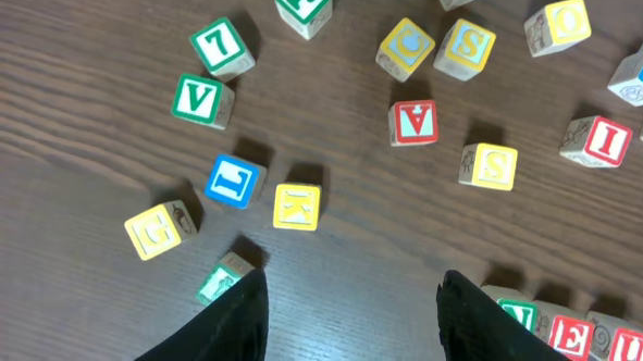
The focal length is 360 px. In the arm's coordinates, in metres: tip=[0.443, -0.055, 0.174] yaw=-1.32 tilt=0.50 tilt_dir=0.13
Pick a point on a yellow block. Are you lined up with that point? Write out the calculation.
Yellow block: at (296, 208)
Where the gripper would land: (334, 217)
Offset right in the image ≈ -0.026 m
Offset up in the image ≈ 0.010 m
Image right, in the arm's axes = (cos(yaw), sin(yaw)) = (cos(-1.32), sin(-1.32)) = (0.248, -0.969)
Image up, in the arm's axes = (-sin(yaw), cos(yaw)) = (0.969, 0.248)
Move = offset right * image right + offset up * image up = -0.026 * (0.248, -0.969) + 0.010 * (0.969, 0.248) = (0.003, 0.028) m
Target = tip + move = (0.443, -0.055) + (0.003, 0.028) = (0.446, -0.027) m
Distance to move = sqrt(0.003^2 + 0.028^2) = 0.028 m
Lined up (within 0.02 m)? 0.028 >= 0.02, so no
